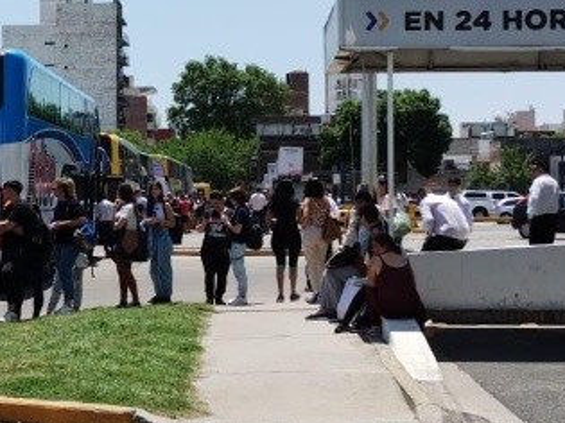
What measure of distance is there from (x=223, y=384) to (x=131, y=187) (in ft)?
20.7

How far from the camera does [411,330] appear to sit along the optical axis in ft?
44.2

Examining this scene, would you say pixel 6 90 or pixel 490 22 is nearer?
pixel 490 22

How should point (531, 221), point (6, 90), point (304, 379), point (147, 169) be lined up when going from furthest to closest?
point (147, 169) > point (6, 90) > point (531, 221) > point (304, 379)

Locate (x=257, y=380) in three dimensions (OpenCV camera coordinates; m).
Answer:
(-0.21, 1.37, 11.26)

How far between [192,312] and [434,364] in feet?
16.6

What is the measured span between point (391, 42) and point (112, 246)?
5.03 m

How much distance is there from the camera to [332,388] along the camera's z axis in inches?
432

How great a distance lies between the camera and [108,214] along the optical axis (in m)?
20.6

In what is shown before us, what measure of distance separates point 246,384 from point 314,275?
26.0ft

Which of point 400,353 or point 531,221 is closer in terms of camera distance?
point 400,353

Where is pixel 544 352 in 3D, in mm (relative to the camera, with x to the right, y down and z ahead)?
(2522, 1359, 13791)

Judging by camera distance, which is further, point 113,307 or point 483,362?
point 113,307

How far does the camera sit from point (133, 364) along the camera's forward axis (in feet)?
36.9

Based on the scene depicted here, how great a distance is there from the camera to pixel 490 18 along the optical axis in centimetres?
1481

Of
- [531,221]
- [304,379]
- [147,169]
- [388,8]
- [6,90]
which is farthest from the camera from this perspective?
[147,169]

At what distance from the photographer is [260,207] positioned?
1163 inches

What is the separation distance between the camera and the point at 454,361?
43.3 feet

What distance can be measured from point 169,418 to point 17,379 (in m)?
1.59

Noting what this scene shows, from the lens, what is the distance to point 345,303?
1488 cm

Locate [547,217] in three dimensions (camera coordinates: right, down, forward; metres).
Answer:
(3.25, 0.07, 17.43)

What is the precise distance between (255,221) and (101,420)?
52.3 ft

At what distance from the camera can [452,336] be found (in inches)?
592
